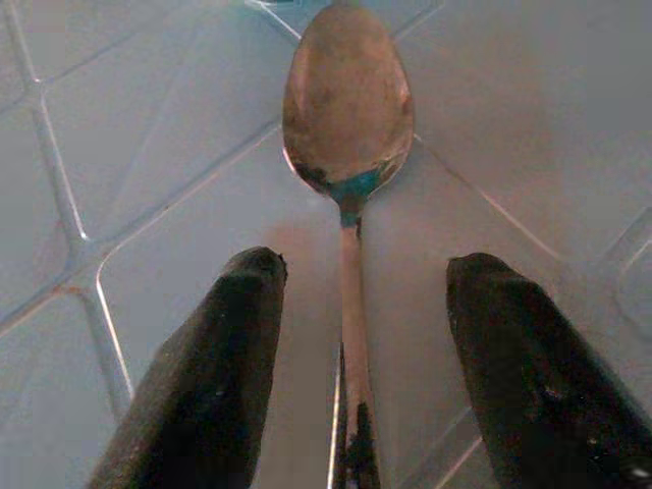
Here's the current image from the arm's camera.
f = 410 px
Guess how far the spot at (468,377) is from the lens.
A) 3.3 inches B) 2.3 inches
A
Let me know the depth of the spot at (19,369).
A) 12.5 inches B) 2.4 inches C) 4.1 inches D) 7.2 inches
C
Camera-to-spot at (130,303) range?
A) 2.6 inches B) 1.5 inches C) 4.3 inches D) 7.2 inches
C
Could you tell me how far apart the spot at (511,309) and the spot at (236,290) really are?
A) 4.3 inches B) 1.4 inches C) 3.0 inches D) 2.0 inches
D
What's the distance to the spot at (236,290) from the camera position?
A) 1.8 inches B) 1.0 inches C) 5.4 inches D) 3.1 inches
D
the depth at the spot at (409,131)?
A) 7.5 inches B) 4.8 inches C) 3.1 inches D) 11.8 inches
B
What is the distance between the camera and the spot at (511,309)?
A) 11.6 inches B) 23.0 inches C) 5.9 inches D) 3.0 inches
D
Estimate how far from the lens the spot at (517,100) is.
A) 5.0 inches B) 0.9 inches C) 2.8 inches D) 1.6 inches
A
